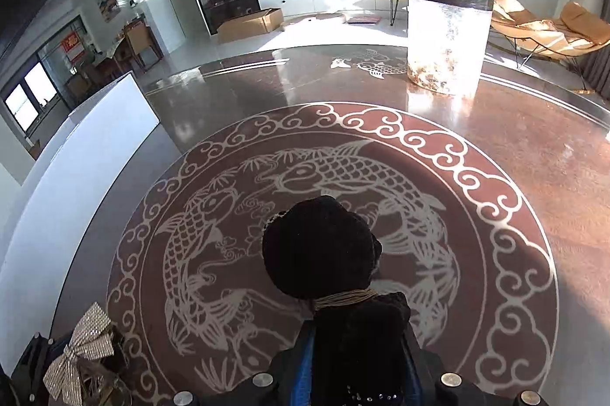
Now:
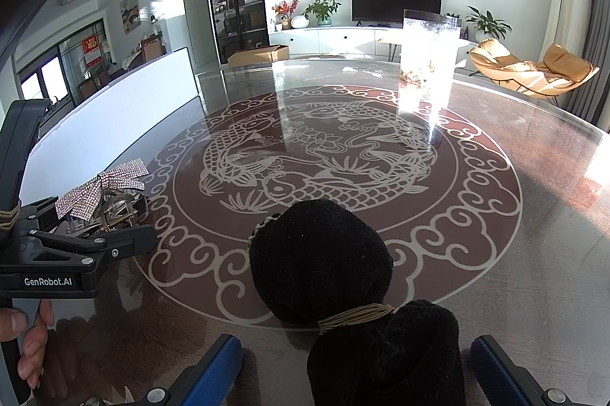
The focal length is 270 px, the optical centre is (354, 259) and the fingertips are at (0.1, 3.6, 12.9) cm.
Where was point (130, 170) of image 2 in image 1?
[92, 327]
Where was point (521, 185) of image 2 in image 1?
[560, 315]
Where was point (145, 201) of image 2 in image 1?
[120, 346]
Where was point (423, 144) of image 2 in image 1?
[442, 254]
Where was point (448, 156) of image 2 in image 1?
[475, 277]
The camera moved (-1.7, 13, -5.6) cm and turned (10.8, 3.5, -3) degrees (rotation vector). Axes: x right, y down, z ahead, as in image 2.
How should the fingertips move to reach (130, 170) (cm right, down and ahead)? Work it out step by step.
In image 1: (92, 327)
Lens distortion: too large to triangulate
Estimated depth ≈ 15.2 cm
Right of the camera ≈ -18.1 cm
Down from the camera ≈ -7.2 cm
Offset = (right, down, depth) − fingertips = (-18.1, -7.2, 15.2) − (0.1, 3.6, 12.9) = (-18.2, -10.8, 2.3) cm
Between the fingers? no
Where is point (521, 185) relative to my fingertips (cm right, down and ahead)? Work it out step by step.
In image 1: (560, 315)
Lens distortion: too large to triangulate
Estimated depth ≈ 18.8 cm
Right of the camera ≈ 14.0 cm
Down from the camera ≈ -6.2 cm
Offset = (right, down, depth) − fingertips = (14.0, -6.2, 18.8) − (0.1, 3.6, 12.9) = (13.9, -9.8, 5.9) cm
Between the fingers? no
